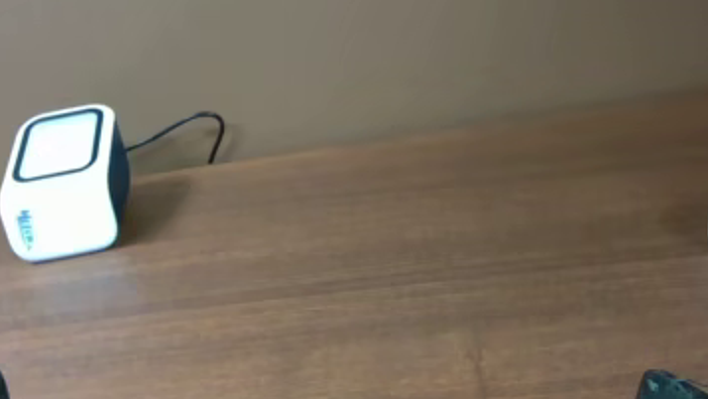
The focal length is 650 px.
Along the camera's viewing axis, the point at (375, 390) is 0.348 m out.
Comparing the point at (631, 358) and the point at (407, 28), the smaller distance from the camera belongs to the point at (631, 358).
From where the picture was taken, the point at (397, 44) is about 0.599 m away.
Going straight from the point at (322, 76) to the point at (407, 28) covers 0.092 m.
The point at (322, 76) is at a depth of 0.611 m.
The z-distance from the camera to the point at (687, 0) is 0.590 m.
From where the picture was taken, the point at (147, 147) is about 0.638 m away.
